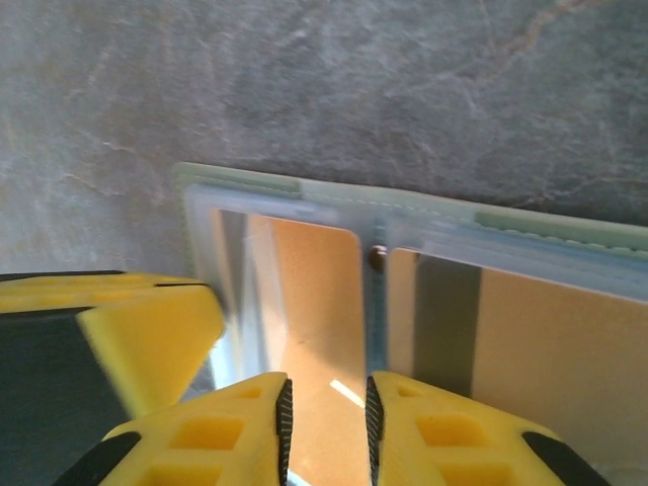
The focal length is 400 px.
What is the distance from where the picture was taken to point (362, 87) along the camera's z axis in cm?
8.2

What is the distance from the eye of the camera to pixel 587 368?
0.07 meters

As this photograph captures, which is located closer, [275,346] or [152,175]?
[275,346]

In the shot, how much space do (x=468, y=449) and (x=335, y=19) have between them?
0.08m

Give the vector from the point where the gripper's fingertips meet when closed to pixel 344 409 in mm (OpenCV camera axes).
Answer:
(4, 10, 11)

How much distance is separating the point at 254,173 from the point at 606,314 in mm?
87

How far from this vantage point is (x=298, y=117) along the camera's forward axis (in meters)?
0.10

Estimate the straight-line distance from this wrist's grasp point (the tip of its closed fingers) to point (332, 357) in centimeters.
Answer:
1.0

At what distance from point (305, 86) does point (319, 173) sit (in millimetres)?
20

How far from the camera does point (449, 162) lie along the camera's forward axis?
76mm

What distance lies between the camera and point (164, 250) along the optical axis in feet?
0.53

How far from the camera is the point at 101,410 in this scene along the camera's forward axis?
0.09 m

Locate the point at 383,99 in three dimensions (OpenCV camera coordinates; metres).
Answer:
(0.011, -0.029, 0.080)

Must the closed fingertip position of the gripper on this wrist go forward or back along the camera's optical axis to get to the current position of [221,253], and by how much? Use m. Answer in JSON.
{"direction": "forward", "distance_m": 0.032}

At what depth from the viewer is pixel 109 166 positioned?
0.544ft

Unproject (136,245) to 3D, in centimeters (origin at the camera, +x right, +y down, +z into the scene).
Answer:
(-8.5, 0.3, 17.5)

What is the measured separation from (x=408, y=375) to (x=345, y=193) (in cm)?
4.3

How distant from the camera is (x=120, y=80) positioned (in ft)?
0.46

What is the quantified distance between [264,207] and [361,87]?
41 mm

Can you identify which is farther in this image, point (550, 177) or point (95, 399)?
point (95, 399)

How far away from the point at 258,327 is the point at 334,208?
0.05 m

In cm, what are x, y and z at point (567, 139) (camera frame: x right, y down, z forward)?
(3.8, -1.6, 6.3)

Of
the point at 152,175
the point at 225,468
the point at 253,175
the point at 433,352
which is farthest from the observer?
the point at 152,175

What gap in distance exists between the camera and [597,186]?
0.06 metres

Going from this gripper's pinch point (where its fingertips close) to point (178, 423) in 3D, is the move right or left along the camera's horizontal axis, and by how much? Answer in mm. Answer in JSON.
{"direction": "left", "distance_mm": 26}

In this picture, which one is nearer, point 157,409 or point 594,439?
point 594,439

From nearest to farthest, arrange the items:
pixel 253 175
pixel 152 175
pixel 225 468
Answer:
pixel 225 468, pixel 253 175, pixel 152 175
